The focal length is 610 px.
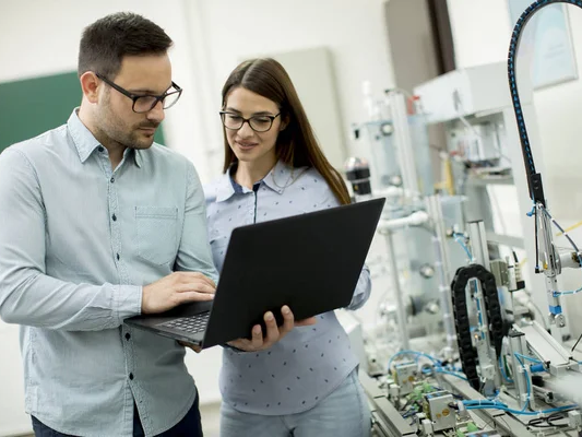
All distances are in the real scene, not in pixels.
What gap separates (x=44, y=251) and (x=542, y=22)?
233 centimetres

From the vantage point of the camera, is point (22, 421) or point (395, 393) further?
point (22, 421)

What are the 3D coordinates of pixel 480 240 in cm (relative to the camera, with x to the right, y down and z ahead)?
(59, 7, 188)

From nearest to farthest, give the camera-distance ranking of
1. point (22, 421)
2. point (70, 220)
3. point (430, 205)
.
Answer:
point (70, 220)
point (430, 205)
point (22, 421)

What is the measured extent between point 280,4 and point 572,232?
95.1 inches

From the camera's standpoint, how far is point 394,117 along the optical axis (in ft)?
8.72

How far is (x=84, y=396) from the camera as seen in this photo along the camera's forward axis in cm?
120

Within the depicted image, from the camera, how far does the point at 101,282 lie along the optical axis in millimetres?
1223

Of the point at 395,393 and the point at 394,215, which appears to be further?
the point at 394,215

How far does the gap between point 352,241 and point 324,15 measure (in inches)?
126

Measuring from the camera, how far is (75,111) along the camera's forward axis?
1.32 meters

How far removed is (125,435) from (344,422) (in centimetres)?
50

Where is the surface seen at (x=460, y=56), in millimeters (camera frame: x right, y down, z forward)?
(1033, -990, 3712)

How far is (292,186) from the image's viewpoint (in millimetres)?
1530

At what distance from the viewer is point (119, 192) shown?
50.6 inches

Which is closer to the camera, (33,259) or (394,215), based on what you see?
(33,259)

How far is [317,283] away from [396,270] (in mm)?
1538

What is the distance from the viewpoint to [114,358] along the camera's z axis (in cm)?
122

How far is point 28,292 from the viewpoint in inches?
43.7

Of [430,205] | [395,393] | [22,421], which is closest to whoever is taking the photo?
[395,393]

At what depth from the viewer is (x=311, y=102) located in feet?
13.0

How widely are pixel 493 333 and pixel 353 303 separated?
55 cm

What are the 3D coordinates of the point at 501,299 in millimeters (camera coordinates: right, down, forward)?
(704, 272, 2028)
